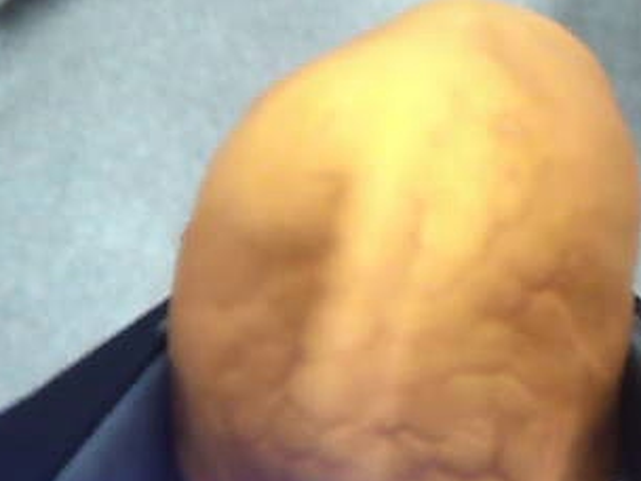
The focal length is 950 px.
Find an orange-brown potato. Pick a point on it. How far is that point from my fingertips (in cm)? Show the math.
Where the fingertips would meet: pixel (401, 311), depth ≈ 13.4 cm
Orange-brown potato: pixel (401, 309), depth ≈ 8.8 cm
Ahead = object depth − fingertip depth = 8.8 − 13.4 = -4.6 cm
Right of the fingertips ≈ 0.0 cm
Down from the fingertips ≈ -0.9 cm
Total distance = √(ahead² + right² + down²) = √((-4.6)² + 0.0² + (-0.9)²) = 4.7 cm
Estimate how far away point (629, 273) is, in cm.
11.0
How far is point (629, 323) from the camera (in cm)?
11.0
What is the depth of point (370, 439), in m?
0.09
